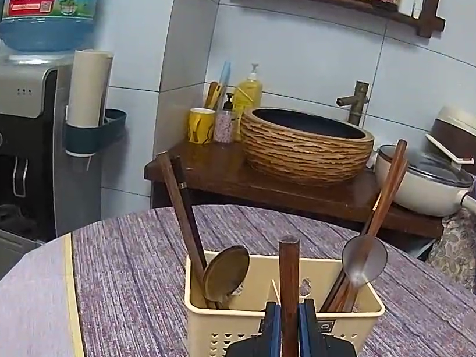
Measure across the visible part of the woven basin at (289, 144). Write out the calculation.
True size ≈ 33.4 cm
Edges: (241, 134), (366, 161)
Size in the image = √((366 − 241)² + (161 − 134)²) = 128 px
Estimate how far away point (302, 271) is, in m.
0.295
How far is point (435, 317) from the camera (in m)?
0.504
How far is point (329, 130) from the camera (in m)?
1.118
